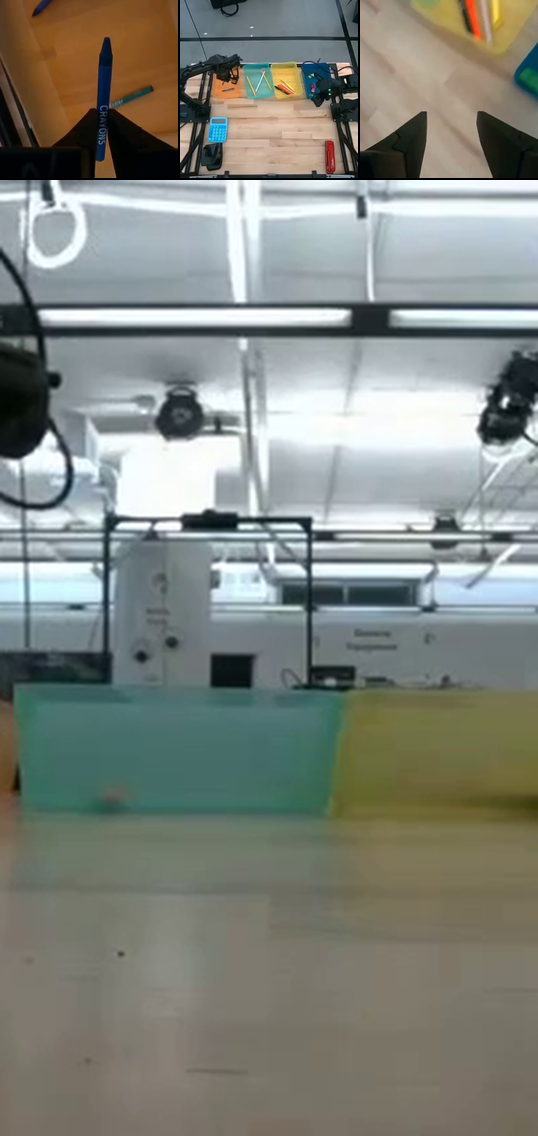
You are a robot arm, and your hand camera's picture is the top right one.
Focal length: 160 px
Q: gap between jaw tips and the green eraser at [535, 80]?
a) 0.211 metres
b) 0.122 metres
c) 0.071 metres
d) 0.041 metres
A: a
